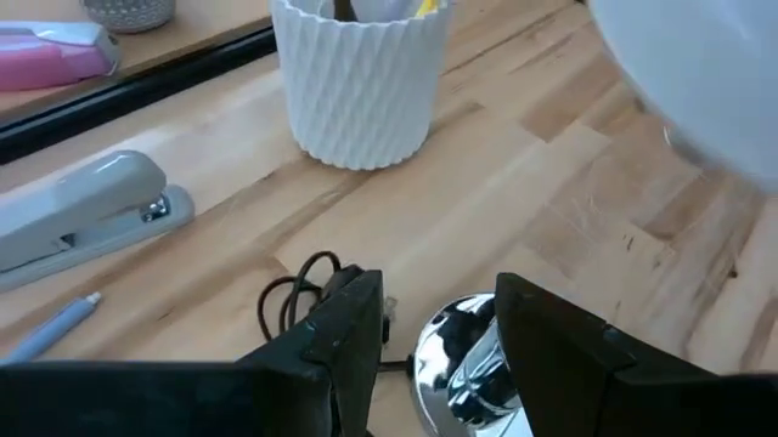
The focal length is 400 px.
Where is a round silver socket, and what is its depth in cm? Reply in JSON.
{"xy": [468, 363], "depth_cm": 21.6}
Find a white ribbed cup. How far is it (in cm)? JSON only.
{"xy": [359, 79], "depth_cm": 24.1}
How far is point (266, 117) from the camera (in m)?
0.35
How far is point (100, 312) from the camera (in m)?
0.23
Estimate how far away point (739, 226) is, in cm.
31.2
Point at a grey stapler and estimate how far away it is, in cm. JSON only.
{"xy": [79, 219], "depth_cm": 23.6}
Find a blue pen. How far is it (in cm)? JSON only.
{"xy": [55, 327], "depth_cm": 21.9}
